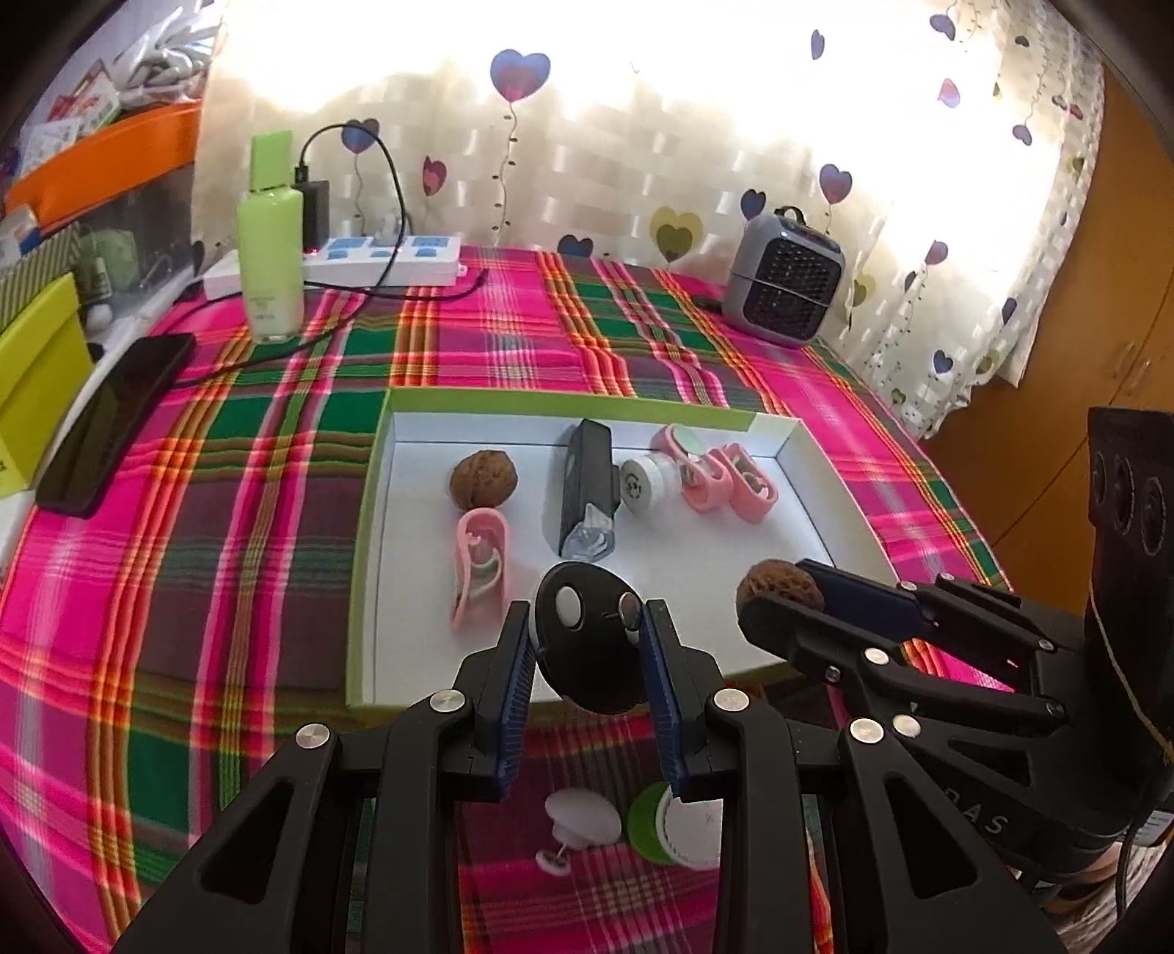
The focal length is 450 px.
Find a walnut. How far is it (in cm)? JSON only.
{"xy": [483, 479], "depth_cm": 18.6}
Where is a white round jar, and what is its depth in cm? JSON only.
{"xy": [645, 481], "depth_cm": 20.7}
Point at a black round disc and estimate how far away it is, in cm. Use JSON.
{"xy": [582, 643], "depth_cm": 10.7}
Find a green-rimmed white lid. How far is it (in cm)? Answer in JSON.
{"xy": [679, 825], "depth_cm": 10.6}
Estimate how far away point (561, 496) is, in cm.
22.0
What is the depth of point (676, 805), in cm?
11.0
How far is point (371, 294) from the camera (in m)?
0.306
